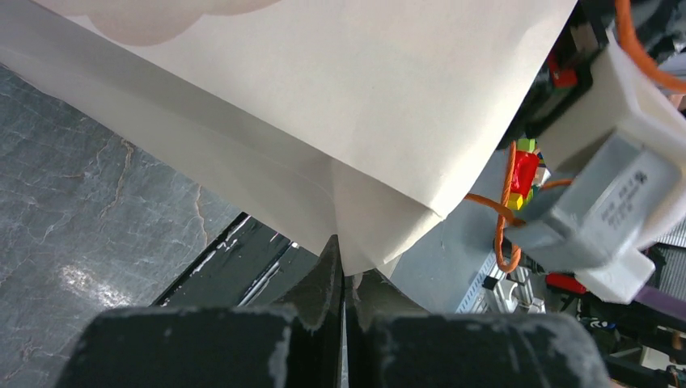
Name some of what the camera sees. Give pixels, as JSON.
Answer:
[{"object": "bag wall", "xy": [323, 97]}]

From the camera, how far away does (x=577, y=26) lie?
0.379 feet

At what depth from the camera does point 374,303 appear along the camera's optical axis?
0.076 m

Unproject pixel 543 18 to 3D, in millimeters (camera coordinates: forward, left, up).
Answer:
(115, -64, 59)

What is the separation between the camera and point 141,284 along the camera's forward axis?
0.945ft

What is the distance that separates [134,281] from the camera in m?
0.284

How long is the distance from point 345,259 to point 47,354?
0.913 feet

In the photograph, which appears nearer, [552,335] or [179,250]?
[552,335]

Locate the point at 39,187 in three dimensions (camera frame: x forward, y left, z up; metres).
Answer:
(0.234, 0.209, 0.005)

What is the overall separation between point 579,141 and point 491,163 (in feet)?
1.894

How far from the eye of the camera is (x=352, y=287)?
0.088m

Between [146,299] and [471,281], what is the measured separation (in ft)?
1.948

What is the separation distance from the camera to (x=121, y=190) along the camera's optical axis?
26.7cm

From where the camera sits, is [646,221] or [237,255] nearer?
[646,221]

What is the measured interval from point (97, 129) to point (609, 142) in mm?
300

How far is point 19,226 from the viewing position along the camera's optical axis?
230mm

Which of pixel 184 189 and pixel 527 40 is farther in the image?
pixel 184 189

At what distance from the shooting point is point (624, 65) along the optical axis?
0.106m
